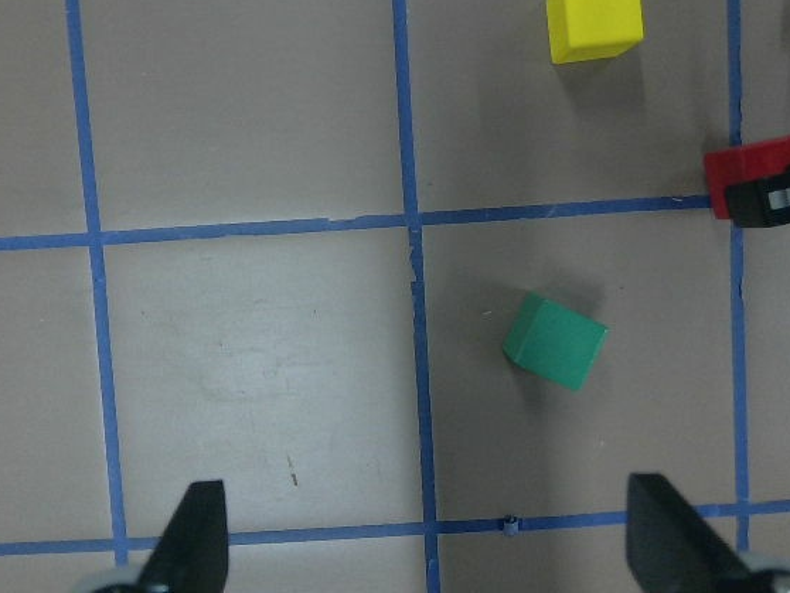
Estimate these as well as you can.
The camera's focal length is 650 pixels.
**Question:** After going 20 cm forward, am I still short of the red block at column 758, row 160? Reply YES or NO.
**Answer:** YES.

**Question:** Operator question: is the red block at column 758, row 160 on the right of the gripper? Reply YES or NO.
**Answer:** YES.

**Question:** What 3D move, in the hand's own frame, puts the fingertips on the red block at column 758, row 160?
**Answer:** Right: 24.7 cm, up: 9.1 cm and forward: 28.8 cm.

